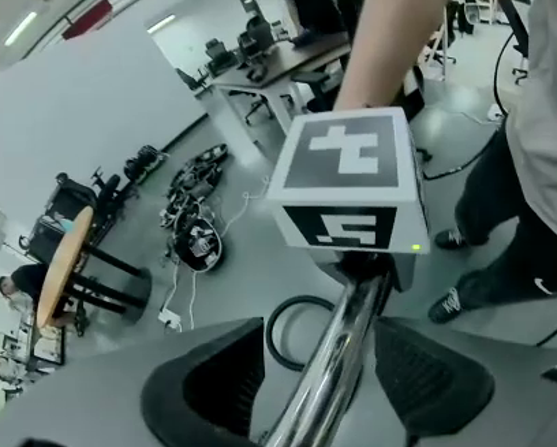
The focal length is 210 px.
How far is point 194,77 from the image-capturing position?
4.900 m

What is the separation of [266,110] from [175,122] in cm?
191.2

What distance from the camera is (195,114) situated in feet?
11.584

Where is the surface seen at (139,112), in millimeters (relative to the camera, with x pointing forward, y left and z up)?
(3012, 2387, 1799)

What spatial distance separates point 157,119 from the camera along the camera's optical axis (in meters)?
3.220

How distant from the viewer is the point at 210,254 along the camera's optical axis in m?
1.462

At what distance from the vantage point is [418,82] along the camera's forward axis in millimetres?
697

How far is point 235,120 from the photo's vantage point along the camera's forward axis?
9.216 ft

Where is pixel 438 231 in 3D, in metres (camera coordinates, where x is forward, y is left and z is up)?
(0.864, -0.814, -0.047)

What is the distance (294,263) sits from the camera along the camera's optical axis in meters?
1.197

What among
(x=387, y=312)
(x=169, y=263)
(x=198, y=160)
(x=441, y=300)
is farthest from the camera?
(x=198, y=160)

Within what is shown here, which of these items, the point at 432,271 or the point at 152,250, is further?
the point at 152,250

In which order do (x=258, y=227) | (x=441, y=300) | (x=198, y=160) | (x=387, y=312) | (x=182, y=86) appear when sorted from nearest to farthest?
1. (x=441, y=300)
2. (x=387, y=312)
3. (x=258, y=227)
4. (x=198, y=160)
5. (x=182, y=86)

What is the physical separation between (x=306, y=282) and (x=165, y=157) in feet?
11.169

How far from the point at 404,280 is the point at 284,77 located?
41.80 inches

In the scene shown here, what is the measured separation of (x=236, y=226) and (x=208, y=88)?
558.8cm

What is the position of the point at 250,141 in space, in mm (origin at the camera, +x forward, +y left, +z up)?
(2246, 330, 910)

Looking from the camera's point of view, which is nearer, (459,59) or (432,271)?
(432,271)

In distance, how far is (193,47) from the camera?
173.09 inches

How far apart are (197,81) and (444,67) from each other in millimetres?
5750

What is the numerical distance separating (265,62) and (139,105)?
3.002 metres

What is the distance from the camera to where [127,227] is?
265.6cm

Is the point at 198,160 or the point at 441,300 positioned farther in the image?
the point at 198,160
